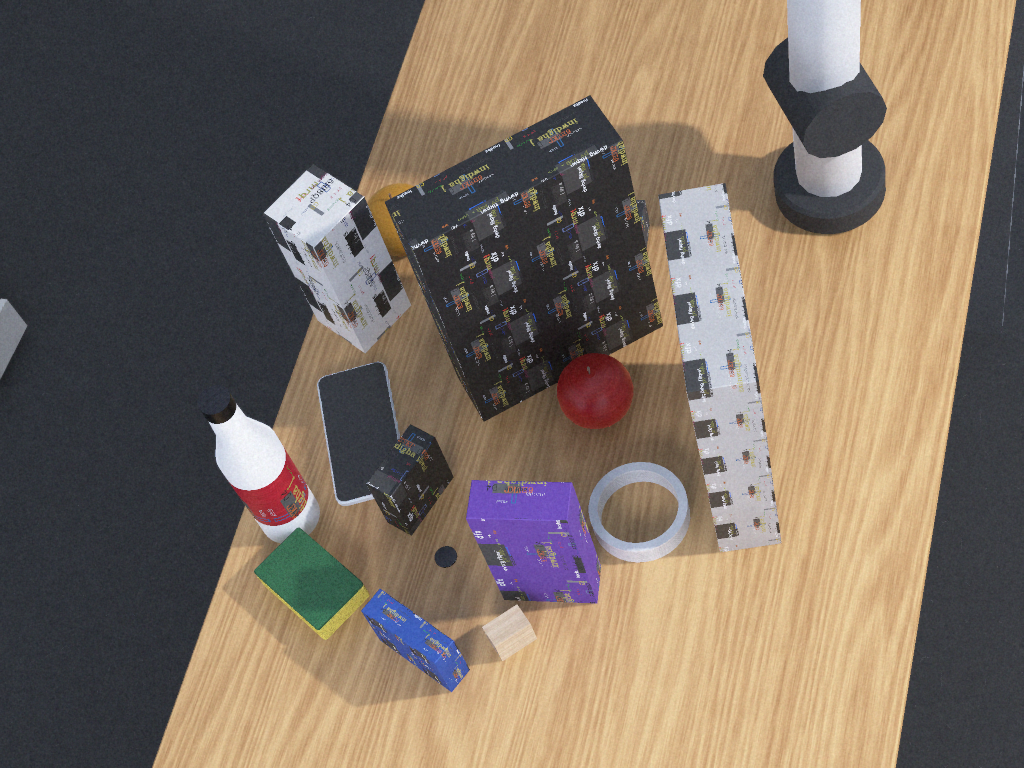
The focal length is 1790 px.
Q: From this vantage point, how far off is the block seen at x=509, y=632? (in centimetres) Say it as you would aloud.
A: one hundred sixty-two centimetres
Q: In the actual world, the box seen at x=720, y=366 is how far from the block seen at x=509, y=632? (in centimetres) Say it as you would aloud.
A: thirty-six centimetres
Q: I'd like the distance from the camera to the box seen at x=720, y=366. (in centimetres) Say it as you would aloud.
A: one hundred forty-two centimetres
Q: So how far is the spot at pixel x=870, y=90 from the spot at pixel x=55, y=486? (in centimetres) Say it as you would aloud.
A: one hundred sixty-four centimetres
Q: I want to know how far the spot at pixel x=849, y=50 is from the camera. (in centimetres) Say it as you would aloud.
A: one hundred sixty-two centimetres
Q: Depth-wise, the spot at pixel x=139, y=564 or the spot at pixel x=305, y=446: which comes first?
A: the spot at pixel x=305, y=446
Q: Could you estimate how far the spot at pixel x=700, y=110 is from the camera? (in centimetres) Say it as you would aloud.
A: one hundred ninety-three centimetres
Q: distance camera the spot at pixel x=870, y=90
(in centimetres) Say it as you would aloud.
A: one hundred sixty-six centimetres
